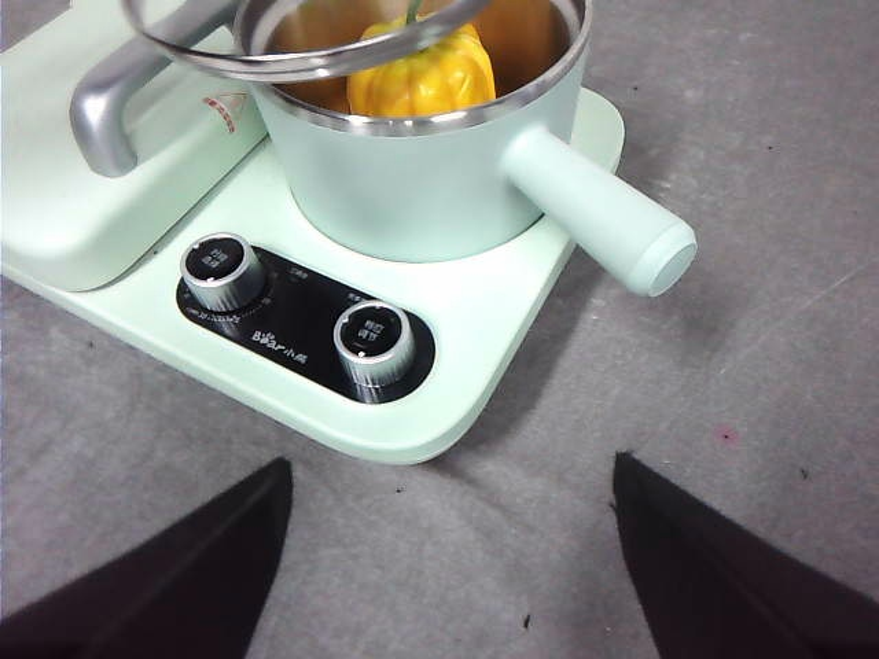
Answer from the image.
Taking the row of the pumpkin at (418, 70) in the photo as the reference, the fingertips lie below it.
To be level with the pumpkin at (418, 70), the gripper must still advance 22.7 cm.
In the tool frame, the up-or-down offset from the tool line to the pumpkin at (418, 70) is 7.9 cm up.
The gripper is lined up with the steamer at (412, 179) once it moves 1.6 cm left and 3.6 cm up.
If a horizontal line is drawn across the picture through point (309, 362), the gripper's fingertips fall below it.
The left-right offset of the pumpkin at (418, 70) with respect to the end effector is 1.6 cm left.
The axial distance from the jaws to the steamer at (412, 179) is 15.9 cm.
